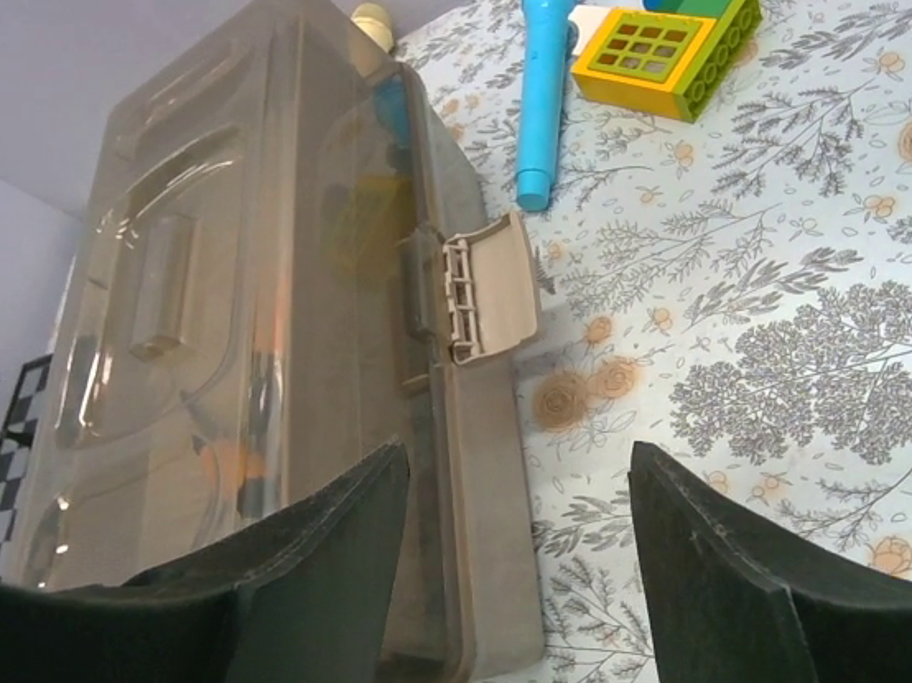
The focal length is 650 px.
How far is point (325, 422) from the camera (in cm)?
28.7
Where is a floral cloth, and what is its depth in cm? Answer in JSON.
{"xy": [794, 295], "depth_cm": 38.9}
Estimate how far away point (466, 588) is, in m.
0.298
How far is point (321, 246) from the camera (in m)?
0.321
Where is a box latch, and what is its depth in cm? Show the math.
Pixel: (491, 278)
Opposite edges: (447, 295), (533, 281)
Apparent size = √((533 - 447)² + (295 - 281)²) = 87 px
True size ≈ 5.3 cm
Distance from the camera = focal length × true size / apparent size = 650 × 5.3 / 87 = 39.6 cm
